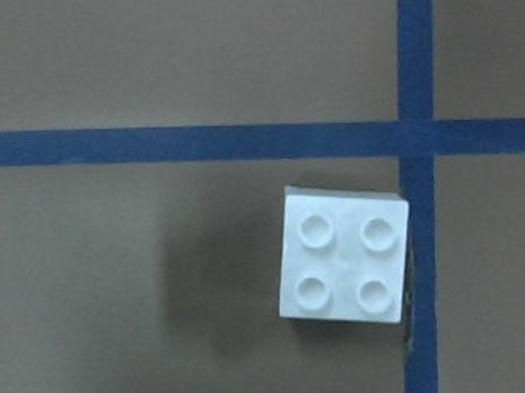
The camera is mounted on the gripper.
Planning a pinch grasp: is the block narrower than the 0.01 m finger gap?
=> no
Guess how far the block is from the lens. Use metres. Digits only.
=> 0.182
